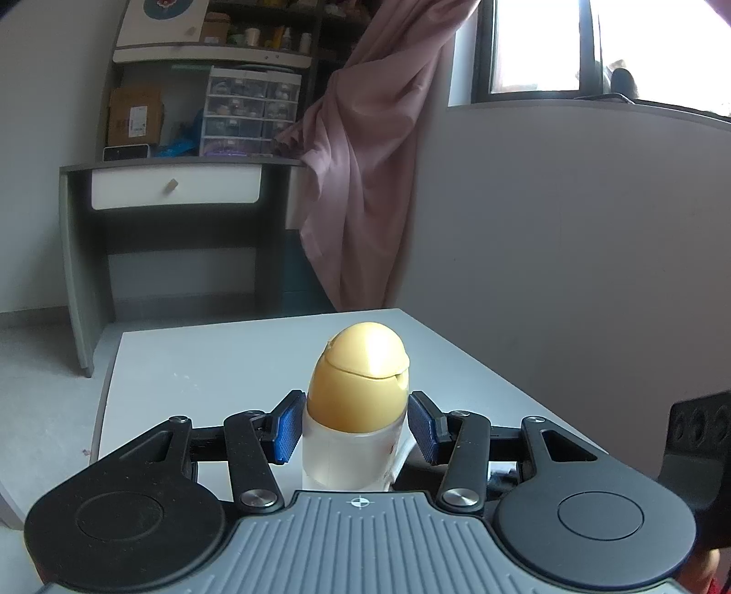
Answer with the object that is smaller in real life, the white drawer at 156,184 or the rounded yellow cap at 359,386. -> rounded yellow cap
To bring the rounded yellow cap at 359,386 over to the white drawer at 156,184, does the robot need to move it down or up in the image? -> up
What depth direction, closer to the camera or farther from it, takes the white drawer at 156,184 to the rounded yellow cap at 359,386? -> closer
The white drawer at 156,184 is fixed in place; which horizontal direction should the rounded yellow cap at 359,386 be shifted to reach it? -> left
